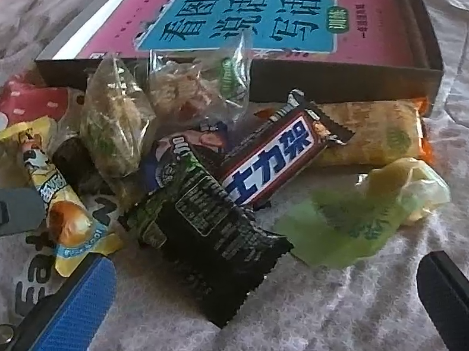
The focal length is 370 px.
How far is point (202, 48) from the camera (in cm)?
28.2
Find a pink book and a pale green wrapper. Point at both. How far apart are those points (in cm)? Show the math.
Pink book: at (261, 20), depth ~ 30.7 cm
Pale green wrapper: at (362, 210), depth ~ 17.1 cm
Difference across the image ~ 15.2 cm
Depth difference = 30.7 - 17.1 = 13.6 cm
Total distance = sqrt(difference across the image**2 + depth difference**2) = sqrt(15.2**2 + 13.6**2) = 20.4 cm
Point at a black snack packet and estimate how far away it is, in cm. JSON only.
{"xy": [208, 237], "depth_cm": 15.1}
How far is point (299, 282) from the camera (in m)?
0.156
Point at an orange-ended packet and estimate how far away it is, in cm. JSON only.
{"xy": [368, 139], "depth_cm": 19.3}
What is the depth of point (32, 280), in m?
0.161
